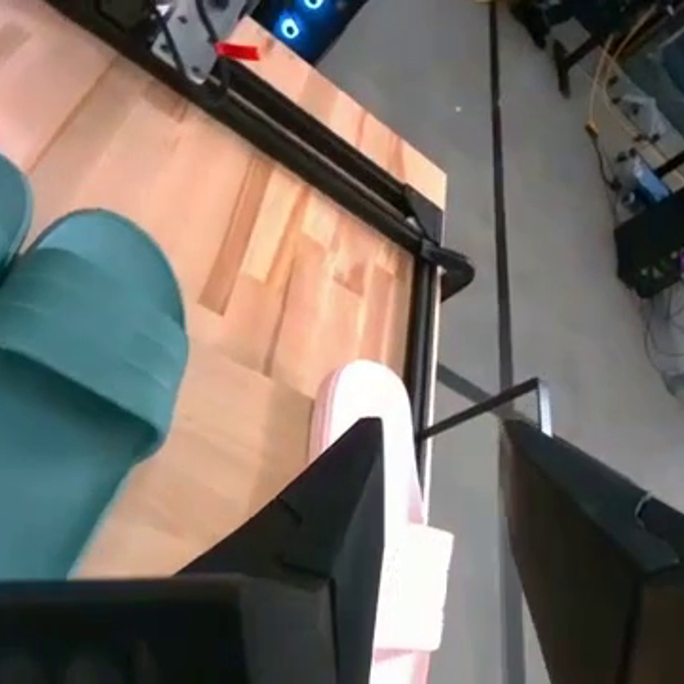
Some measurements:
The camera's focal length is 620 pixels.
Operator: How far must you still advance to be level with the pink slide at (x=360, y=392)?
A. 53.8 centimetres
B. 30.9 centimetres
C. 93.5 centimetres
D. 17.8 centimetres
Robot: B
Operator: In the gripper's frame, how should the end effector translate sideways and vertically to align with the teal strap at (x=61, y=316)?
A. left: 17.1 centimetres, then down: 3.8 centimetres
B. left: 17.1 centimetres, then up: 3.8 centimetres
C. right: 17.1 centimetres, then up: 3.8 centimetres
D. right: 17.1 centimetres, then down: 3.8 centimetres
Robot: A
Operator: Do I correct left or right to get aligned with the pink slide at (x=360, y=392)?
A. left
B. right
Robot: A
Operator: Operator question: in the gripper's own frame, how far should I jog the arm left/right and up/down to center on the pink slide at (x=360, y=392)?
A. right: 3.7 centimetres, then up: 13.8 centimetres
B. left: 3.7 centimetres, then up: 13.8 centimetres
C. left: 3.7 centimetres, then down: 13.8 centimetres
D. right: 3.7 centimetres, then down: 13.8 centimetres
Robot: C
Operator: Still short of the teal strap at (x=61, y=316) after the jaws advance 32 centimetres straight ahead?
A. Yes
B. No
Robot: B
